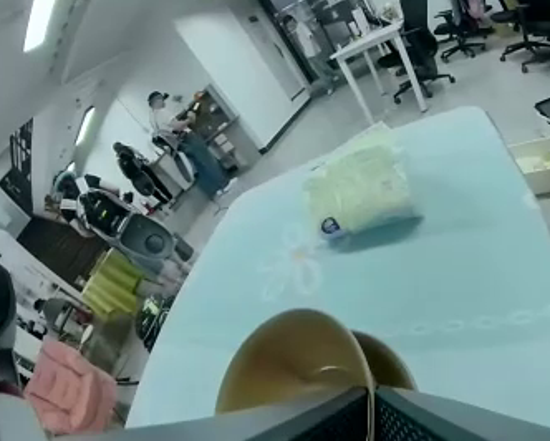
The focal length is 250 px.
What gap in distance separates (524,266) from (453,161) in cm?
18.6

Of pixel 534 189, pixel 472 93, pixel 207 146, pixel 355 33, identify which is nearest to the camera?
pixel 534 189

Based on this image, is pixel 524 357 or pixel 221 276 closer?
pixel 524 357

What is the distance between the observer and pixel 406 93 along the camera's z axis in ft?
8.021

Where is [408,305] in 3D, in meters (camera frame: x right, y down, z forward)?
(0.111, 0.073, 0.183)

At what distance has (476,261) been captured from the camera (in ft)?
0.531

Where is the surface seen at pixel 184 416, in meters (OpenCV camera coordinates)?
(-0.141, 0.246, 0.288)

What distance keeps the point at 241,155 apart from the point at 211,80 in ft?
3.655

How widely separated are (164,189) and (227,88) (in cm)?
199.5

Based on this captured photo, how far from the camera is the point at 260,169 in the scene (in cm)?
348.3

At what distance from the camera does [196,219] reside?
3.915 metres

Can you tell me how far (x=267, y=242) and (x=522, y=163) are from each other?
1.208 m

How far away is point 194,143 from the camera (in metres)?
3.476

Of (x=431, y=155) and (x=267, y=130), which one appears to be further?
(x=267, y=130)

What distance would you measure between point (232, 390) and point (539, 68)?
3.011m

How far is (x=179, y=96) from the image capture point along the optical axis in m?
3.833

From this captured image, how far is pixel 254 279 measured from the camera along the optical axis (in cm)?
38.4

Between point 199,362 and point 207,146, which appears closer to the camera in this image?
point 199,362

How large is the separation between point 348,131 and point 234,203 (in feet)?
7.297

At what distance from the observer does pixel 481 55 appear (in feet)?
7.143

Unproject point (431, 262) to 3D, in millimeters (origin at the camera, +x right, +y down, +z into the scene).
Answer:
(141, 36, 194)

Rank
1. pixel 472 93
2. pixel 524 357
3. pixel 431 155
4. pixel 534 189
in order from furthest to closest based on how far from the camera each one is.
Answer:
pixel 472 93 → pixel 534 189 → pixel 431 155 → pixel 524 357

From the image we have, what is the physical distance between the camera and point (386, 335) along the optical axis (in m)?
0.179
